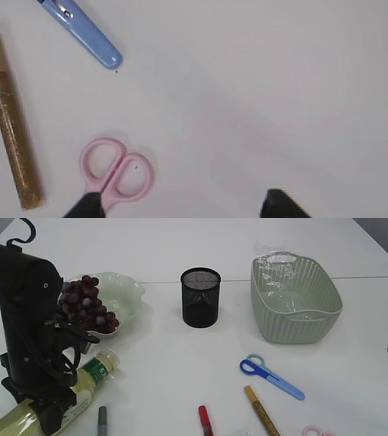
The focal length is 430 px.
Tell me the sideways distance I'd have to cover to line up with the pink scissors at <117, 171>. A rough figure will do.
0.04 m left

